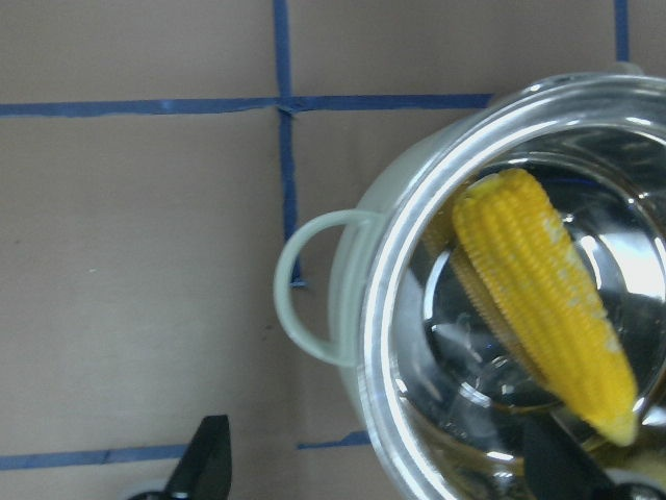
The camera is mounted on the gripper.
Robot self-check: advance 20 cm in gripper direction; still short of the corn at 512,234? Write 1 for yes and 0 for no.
0
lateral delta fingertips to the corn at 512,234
Right by 8.8 cm
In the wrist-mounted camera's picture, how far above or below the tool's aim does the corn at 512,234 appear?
Up by 5.5 cm
